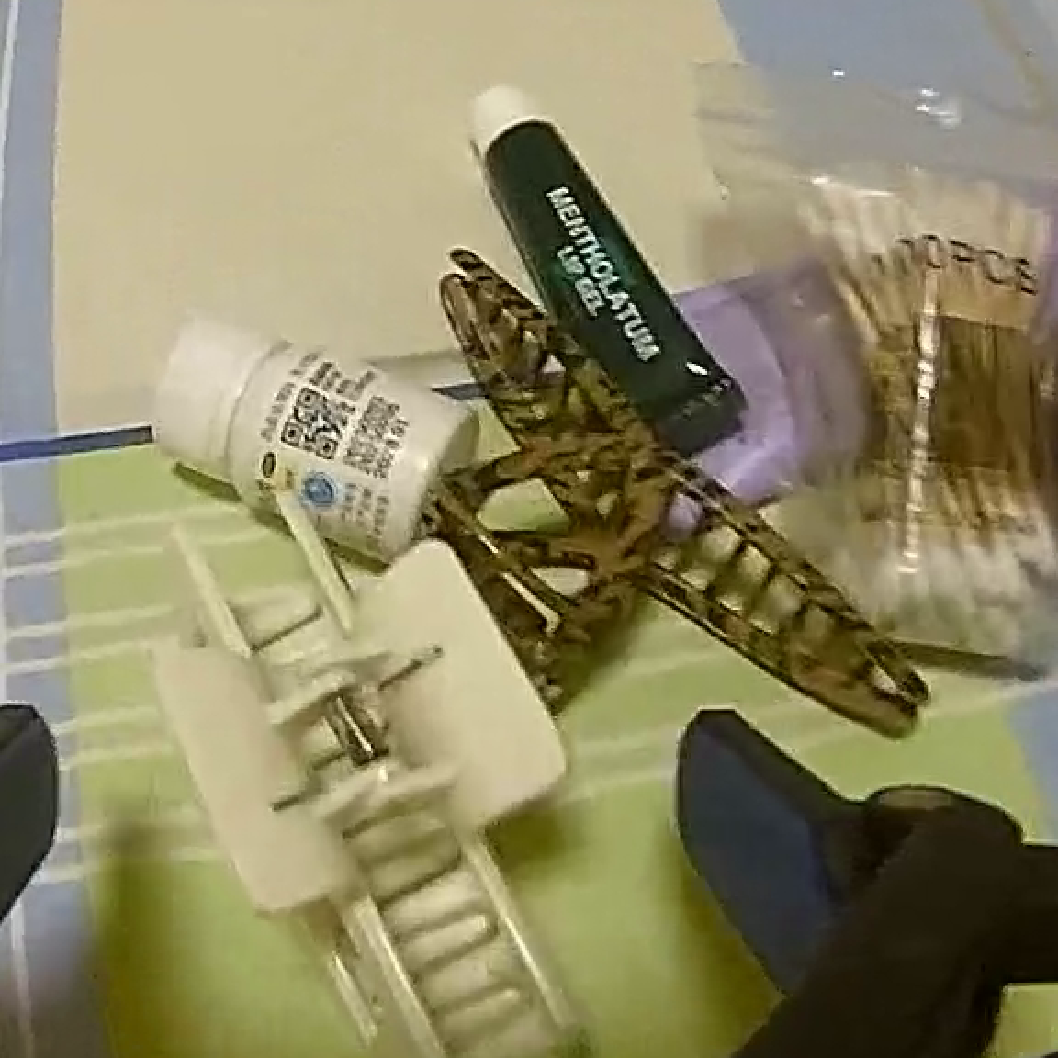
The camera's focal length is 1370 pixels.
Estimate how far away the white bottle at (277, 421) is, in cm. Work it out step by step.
True size ≈ 4.5 cm
Opposite edges: (163, 374), (432, 486)
Size in pixels = √((432 − 163)² + (486 − 374)²) = 291 px
Distance = focal length × true size ÷ size in pixels = 1370 × 4.5 ÷ 291 = 21.2 cm
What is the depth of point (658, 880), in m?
0.180
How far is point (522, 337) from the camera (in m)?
0.220
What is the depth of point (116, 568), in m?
0.208
